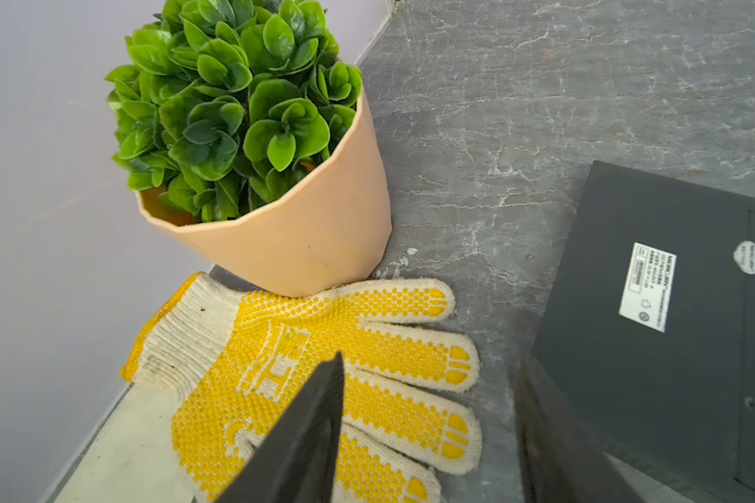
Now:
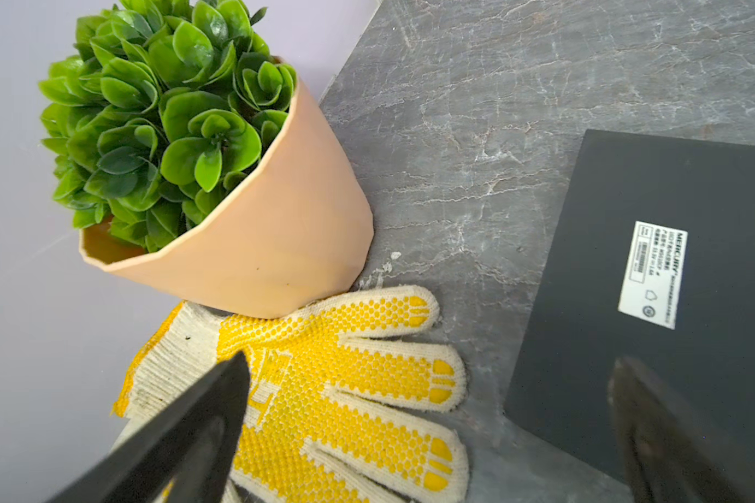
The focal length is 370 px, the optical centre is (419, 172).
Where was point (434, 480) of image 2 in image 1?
[451, 450]
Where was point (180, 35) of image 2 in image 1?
[270, 25]
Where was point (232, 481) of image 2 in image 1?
[252, 446]
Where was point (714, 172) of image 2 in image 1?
[698, 210]
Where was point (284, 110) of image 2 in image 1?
[350, 106]
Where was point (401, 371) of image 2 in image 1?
[420, 354]
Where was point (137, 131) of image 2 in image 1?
[223, 107]
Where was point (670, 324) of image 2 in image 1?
[660, 328]
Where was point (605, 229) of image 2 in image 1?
[609, 246]
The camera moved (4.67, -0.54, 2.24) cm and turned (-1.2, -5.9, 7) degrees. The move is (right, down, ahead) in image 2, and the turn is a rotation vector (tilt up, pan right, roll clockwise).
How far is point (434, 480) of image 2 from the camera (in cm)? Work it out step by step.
In image 1: (451, 450)
Lens distortion: small, but non-square pixels can throw off triangulation
Depth by eye ≈ 17.3 cm
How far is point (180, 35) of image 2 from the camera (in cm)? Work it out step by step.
In image 1: (270, 25)
Lens distortion: small, but non-square pixels can throw off triangulation
Depth by eye ≈ 17.1 cm
